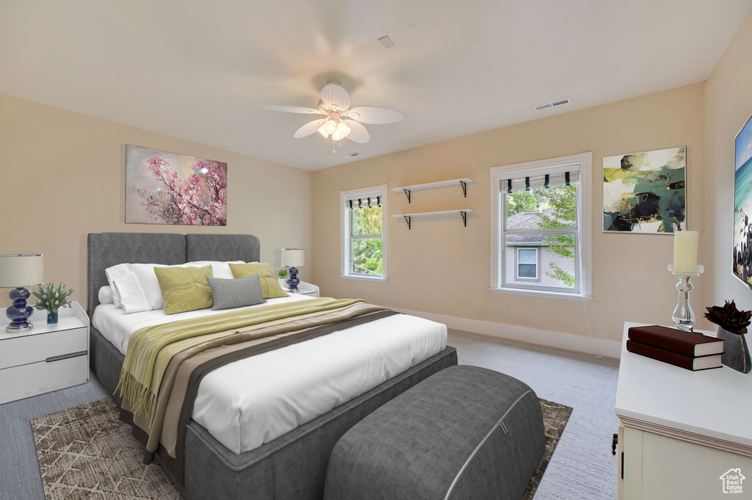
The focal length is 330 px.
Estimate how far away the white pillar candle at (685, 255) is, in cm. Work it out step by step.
Edges: (686, 231), (684, 275)
Real size ~ 21.1 cm
Apparent size = sqrt((686 - 684)**2 + (275 - 231)**2) = 44 px
Distance from the camera = focal length * real size / apparent size = 330 * 21.1 / 44 = 158.3 cm
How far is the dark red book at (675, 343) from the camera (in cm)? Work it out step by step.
Edges: (627, 332), (723, 349)
Real size ~ 37.8 cm
Apparent size = sqrt((723 - 627)**2 + (349 - 332)**2) = 97 px
Distance from the camera = focal length * real size / apparent size = 330 * 37.8 / 97 = 128.6 cm
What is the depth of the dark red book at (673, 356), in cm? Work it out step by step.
Edges: (626, 349), (722, 365)
Real size ~ 36.3 cm
Apparent size = sqrt((722 - 626)**2 + (365 - 349)**2) = 97 px
Distance from the camera = focal length * real size / apparent size = 330 * 36.3 / 97 = 123.5 cm
